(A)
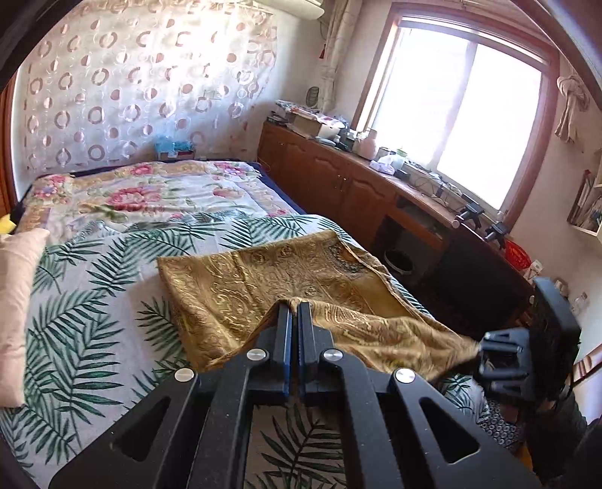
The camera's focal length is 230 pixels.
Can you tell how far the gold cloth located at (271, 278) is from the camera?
0.28 m.

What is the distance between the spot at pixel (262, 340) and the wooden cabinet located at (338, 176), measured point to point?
1.50 m.

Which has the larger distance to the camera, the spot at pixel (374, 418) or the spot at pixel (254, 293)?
The spot at pixel (254, 293).

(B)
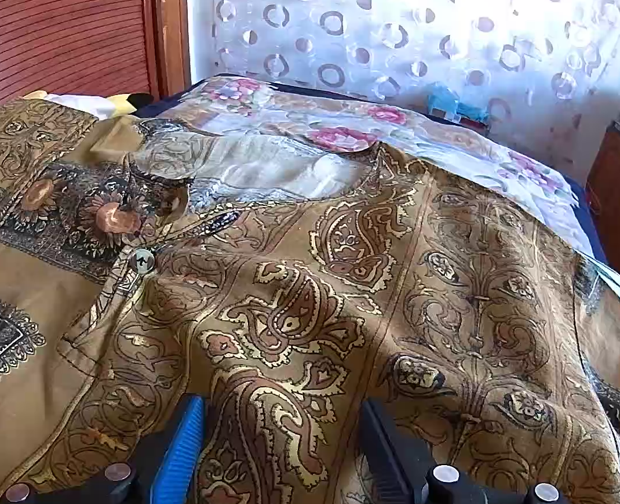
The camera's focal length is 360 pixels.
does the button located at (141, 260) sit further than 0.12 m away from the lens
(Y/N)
Y.

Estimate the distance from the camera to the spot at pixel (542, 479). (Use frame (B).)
0.09 m.

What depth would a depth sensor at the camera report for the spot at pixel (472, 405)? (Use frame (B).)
0.10 m.

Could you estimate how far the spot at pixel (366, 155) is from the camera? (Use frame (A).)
1.53 m.

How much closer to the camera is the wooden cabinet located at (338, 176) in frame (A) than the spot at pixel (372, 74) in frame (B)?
0.27 m.

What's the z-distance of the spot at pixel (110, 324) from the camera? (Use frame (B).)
0.12 m.

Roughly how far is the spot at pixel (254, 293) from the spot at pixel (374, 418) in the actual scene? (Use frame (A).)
0.21 m.

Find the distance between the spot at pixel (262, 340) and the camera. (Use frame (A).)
0.09 m.

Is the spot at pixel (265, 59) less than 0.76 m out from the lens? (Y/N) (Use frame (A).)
N.

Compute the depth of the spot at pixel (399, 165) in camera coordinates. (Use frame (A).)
1.43 m.

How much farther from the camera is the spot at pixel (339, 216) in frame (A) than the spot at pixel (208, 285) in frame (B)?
1.38 m.

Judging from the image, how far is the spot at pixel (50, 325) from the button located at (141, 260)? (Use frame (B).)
0.05 m.

